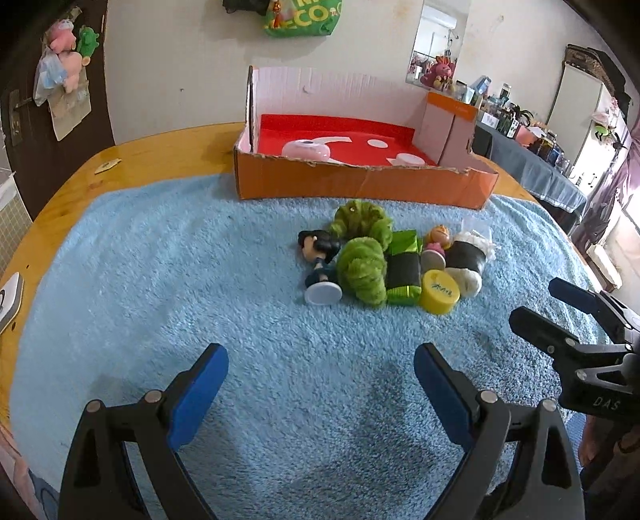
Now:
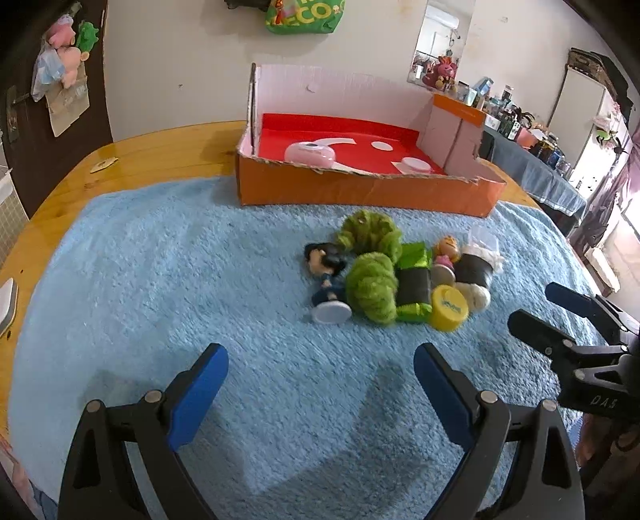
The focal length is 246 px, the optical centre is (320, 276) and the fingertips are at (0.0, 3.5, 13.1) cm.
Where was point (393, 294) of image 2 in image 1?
[383, 275]
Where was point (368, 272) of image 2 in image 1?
[357, 254]
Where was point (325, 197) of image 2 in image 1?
[319, 190]
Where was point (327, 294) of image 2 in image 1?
[319, 276]
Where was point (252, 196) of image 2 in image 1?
[250, 190]
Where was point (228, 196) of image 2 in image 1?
[228, 192]
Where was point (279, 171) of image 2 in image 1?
[275, 165]
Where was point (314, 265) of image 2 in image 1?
[308, 251]
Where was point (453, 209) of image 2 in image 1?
[446, 201]
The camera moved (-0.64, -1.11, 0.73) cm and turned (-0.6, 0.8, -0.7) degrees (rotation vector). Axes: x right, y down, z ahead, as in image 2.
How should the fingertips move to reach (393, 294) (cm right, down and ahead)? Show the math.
Match in image 1: (383, 275)
Lens distortion: small
Without the rotation = (383, 275) rotated by (0.6, -0.8, 0.7) degrees = (379, 273)
Shift in y = 273 − 294 = -21 px
Pixels from centre = 273 − 276 = -3 px
Depth = (focal length × move down − pixels from centre × move ahead) ÷ shift = (246 × (-1.11) − (-3) × 0.73) ÷ (-21) = (-273.06 − (-2.19)) ÷ (-21) = -270.87 ÷ (-21) = 12.9 cm
Right of the camera ≈ 4.0 cm
Down from the camera ≈ 0.9 cm
From the fingertips = (right, down, depth) − fingertips = (4.0, 0.9, 12.9) − (0.0, 3.5, 13.1) = (4.0, -2.6, -0.2) cm
Between the fingers? no
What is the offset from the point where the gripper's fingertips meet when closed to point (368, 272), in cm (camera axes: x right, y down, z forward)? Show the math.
Match in image 1: (357, 254)
Lens distortion: small
Without the rotation = (357, 254) rotated by (0.6, -0.8, 0.7) degrees = (354, 252)
Shift in y = 252 − 272 = -20 px
Pixels from centre = 252 − 276 = -24 px
Depth = (focal length × move down − pixels from centre × move ahead) ÷ shift = (246 × (-1.11) − (-24) × 0.73) ÷ (-20) = (-273.06 − (-17.52)) ÷ (-20) = -255.54 ÷ (-20) = 12.8 cm
Right of the camera = (x − centre x) × depth ÷ focal length = (368 − 320) × 12.8 ÷ 246 = 2.5 cm
Down from the camera = (y − centre y) × depth ÷ focal length = (272 − 276) × 12.8 ÷ 246 = -0.2 cm
From the fingertips = (right, down, depth) − fingertips = (2.5, -0.2, 12.8) − (0.0, 3.5, 13.1) = (2.5, -3.7, -0.3) cm
Between the fingers? no
